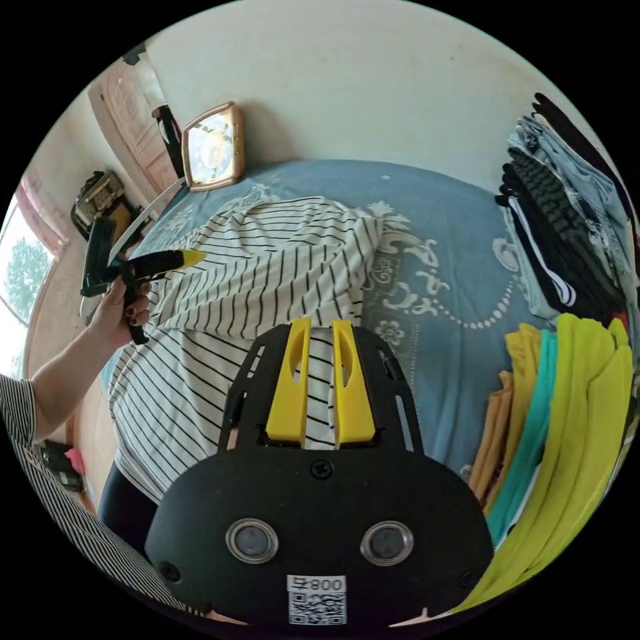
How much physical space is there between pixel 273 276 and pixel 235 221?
27.2 centimetres

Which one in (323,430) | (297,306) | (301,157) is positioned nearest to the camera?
(323,430)

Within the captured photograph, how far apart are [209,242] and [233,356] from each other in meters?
0.367

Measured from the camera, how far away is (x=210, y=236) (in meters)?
0.451

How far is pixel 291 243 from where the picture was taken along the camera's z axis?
0.365 metres

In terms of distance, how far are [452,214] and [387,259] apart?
25.3 cm

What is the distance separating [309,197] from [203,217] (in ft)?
1.373

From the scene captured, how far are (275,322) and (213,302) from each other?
151 mm

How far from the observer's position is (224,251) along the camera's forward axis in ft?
1.321

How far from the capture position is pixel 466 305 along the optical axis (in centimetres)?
25.7

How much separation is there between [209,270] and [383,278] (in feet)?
1.245

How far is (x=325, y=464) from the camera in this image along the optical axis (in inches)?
1.84

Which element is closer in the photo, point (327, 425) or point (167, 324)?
point (327, 425)

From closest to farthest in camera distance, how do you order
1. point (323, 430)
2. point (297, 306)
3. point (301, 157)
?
1. point (323, 430)
2. point (297, 306)
3. point (301, 157)

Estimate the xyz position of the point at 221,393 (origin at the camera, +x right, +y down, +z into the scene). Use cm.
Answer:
(-15.6, 10.5, 25.5)

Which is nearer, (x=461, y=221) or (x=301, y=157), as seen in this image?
(x=461, y=221)

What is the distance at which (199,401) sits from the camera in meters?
0.253

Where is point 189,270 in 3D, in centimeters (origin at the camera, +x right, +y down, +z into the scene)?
(-34.3, -14.2, 40.0)

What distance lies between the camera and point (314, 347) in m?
0.264

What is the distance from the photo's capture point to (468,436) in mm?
180

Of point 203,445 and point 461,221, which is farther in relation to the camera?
point 461,221

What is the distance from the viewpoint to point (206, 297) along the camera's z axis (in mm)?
348

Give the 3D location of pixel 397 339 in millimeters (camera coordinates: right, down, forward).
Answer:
(109, 20, 256)
